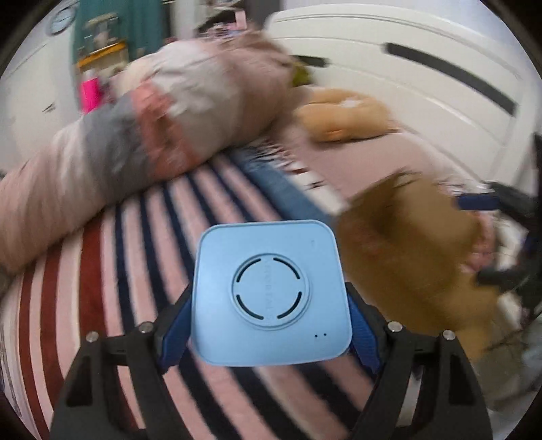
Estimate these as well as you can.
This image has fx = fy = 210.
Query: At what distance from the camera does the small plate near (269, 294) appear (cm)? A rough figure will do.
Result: Not in this picture
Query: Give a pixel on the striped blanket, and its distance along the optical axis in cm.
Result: (112, 271), 32cm
